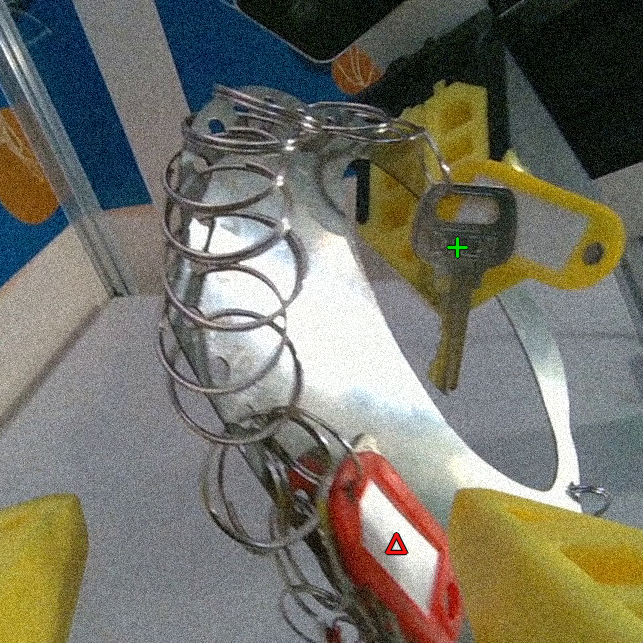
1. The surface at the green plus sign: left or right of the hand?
Right
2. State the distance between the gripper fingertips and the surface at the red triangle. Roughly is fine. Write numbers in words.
Twenty-seven millimetres
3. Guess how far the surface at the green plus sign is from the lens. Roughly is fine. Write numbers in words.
One hundred thirty-four millimetres
